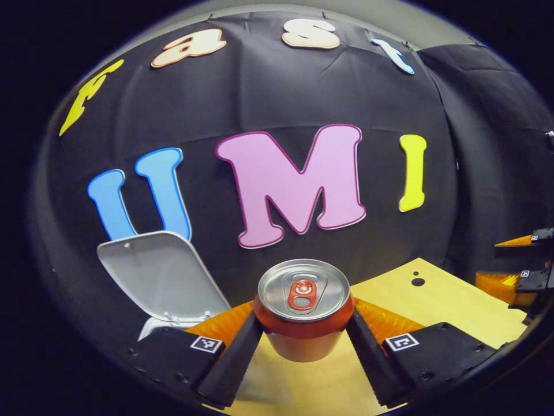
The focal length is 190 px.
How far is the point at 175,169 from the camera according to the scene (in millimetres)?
376

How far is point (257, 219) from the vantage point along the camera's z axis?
44.5 cm

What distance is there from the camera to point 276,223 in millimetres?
458

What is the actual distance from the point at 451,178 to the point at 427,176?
204 mm

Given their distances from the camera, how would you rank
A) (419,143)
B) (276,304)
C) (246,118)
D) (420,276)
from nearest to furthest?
(276,304)
(246,118)
(419,143)
(420,276)

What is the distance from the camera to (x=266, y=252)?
481 millimetres

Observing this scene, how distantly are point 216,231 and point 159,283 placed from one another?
0.238 m

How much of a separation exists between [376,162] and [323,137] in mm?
177

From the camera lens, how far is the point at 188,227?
0.423 meters

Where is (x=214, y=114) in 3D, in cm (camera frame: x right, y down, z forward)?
(-14.8, -23.7, 35.2)

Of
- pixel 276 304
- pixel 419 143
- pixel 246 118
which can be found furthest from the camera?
pixel 419 143

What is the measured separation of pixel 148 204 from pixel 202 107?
0.291 m

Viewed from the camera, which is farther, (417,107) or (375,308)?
(417,107)

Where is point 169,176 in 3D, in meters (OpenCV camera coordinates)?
(-0.256, -0.084, 0.375)

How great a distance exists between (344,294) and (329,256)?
0.458 metres

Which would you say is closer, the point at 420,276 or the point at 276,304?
the point at 276,304

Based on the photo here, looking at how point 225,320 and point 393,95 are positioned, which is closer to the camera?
point 225,320

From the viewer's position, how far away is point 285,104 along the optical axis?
0.366m

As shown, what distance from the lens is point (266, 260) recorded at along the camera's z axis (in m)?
0.490

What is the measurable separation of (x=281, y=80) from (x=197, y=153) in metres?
0.279

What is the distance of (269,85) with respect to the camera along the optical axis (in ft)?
1.131

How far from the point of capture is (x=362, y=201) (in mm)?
475

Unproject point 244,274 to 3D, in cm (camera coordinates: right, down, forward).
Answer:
(-9.7, 21.4, 49.6)
